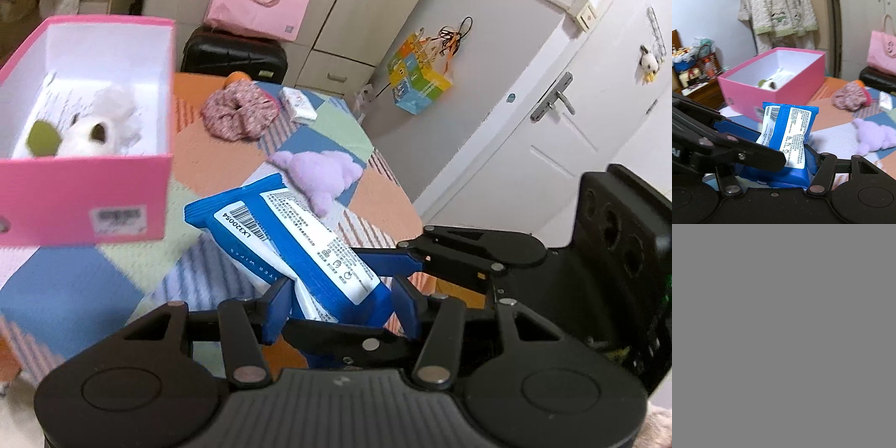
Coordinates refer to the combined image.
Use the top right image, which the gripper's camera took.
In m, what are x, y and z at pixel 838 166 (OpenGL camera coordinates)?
(0.036, -0.035, -0.084)

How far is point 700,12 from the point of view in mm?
932

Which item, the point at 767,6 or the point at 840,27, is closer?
the point at 767,6

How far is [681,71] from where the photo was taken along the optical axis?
3.045 ft

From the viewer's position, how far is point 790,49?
492 millimetres

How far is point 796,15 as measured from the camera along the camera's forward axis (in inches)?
37.32

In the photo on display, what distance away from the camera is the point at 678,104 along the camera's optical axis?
0.362ft

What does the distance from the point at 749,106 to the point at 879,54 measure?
89.7cm

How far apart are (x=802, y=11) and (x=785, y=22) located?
223 millimetres

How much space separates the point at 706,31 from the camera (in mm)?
1065

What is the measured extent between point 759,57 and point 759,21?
0.559 m

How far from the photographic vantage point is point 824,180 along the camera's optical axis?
0.207 feet

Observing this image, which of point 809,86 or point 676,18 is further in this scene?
point 676,18

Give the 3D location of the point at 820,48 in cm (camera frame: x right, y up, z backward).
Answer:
(35.1, 60.3, -124.5)

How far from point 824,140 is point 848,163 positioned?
21.6 centimetres

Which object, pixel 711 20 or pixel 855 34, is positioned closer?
pixel 855 34

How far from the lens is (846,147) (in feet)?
0.889
